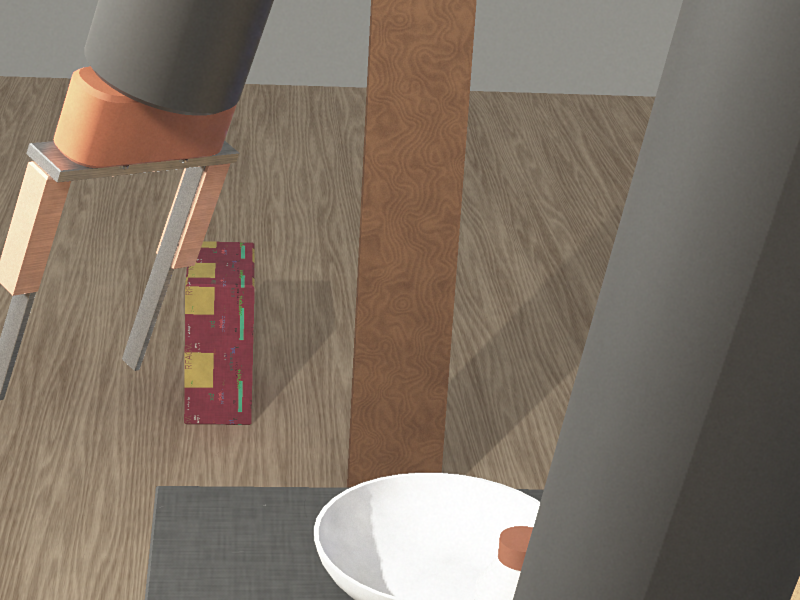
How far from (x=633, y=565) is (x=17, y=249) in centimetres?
37.2

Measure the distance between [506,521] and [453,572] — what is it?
57mm

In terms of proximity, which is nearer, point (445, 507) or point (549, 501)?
point (549, 501)

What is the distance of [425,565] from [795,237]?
0.794 m

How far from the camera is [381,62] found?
280.6cm

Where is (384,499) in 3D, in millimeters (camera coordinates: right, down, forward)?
(-11, 140, 1213)

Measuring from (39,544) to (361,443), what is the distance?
58.5 cm

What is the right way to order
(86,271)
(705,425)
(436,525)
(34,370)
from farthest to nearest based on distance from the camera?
(86,271), (34,370), (436,525), (705,425)

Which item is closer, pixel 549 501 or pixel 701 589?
pixel 701 589

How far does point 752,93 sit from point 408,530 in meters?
0.833

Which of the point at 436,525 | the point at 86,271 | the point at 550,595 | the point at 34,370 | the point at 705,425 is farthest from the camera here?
the point at 86,271

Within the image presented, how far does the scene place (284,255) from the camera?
4192mm

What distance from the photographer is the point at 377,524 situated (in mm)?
1204

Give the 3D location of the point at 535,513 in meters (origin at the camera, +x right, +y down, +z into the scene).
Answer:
(0.093, 0.147, 1.193)

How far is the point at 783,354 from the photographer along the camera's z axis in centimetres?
43.5

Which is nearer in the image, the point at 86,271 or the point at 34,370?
the point at 34,370

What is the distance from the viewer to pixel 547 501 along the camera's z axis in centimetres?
50.9

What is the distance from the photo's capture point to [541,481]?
3226 millimetres

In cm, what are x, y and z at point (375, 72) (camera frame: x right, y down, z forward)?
(-4.0, -37.0, 281.2)

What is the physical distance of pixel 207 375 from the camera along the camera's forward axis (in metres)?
3.315

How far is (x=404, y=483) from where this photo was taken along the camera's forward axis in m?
1.219

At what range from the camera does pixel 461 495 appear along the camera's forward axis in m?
1.222

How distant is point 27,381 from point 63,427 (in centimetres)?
21.8
